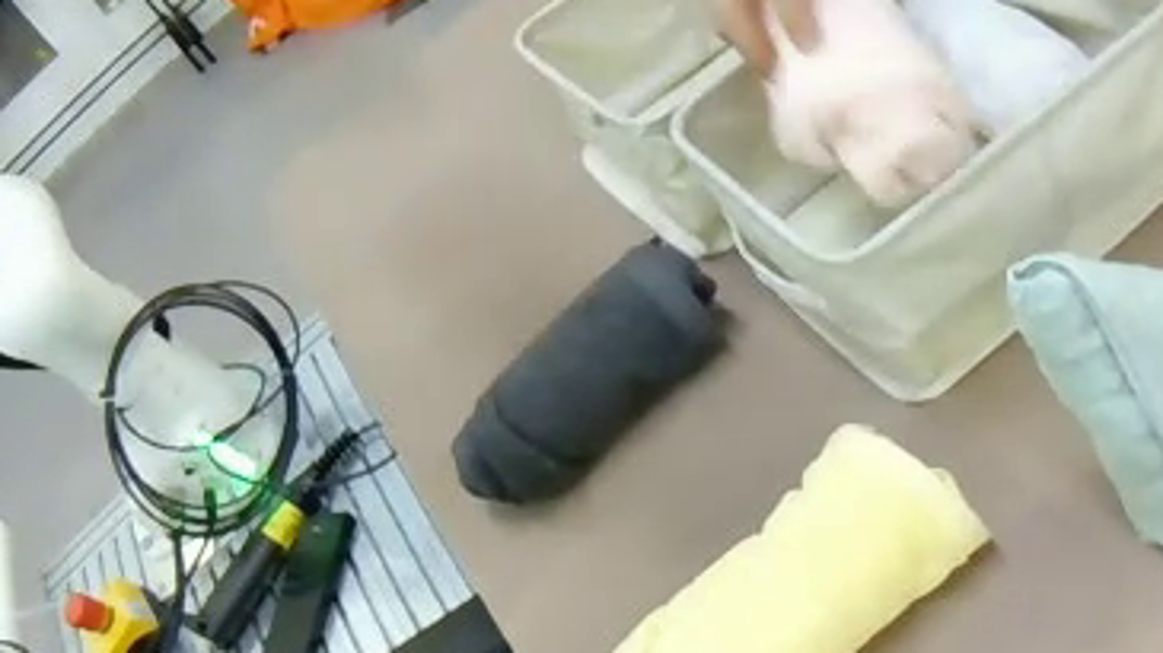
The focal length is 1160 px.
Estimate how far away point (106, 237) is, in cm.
335.4
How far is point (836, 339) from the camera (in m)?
0.726
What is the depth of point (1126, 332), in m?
0.476
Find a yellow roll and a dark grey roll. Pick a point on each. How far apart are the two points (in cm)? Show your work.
Yellow roll: pixel (874, 530), depth ≈ 58.9 cm
Dark grey roll: pixel (642, 329), depth ≈ 75.0 cm
Offset in the image plane ≈ 17.3 cm
Depth offset = 75.0 - 58.9 = 16.1 cm
Straight-line distance = √(offset in the image plane² + depth offset²) = √(17.3² + 16.1²) = 23.6 cm
